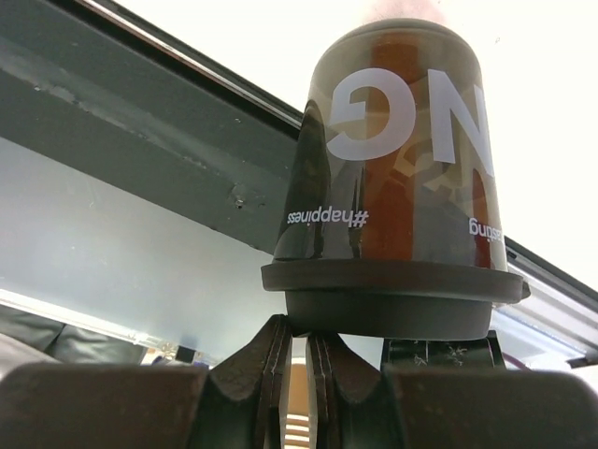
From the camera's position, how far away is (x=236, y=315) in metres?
0.507

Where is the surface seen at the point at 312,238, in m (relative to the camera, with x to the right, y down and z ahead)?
(0.004, 0.004, 0.102)

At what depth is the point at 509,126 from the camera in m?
0.228

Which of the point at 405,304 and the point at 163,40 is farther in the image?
the point at 163,40

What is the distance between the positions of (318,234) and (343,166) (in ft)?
0.070

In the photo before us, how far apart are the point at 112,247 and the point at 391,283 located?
374 mm

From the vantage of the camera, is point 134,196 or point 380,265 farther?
point 134,196

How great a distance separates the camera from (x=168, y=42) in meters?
0.199

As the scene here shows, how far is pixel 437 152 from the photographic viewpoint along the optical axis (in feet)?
0.339

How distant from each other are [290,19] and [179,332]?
1.739ft

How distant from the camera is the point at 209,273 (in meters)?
0.413

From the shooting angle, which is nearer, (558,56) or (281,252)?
(281,252)

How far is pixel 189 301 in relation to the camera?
1.592 ft

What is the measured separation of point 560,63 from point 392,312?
184 mm

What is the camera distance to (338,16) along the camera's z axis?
0.182m

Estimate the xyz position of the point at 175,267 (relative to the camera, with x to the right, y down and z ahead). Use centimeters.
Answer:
(-13.6, 4.9, 40.9)

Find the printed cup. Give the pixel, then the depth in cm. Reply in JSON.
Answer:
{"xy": [402, 188], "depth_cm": 9.9}

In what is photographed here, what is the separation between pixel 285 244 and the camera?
0.110 meters
